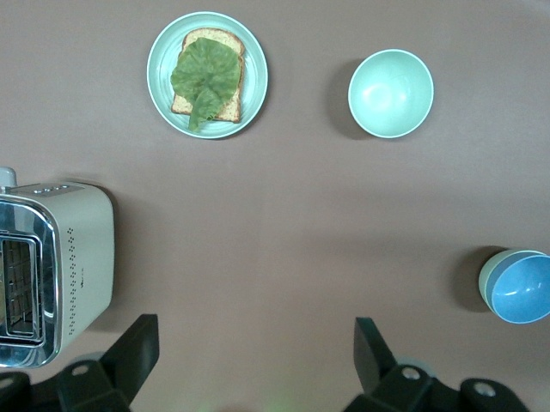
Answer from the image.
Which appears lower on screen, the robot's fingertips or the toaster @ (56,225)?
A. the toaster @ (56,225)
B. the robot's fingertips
B
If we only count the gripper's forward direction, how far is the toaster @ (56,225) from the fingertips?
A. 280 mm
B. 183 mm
A
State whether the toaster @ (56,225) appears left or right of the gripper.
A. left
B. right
A
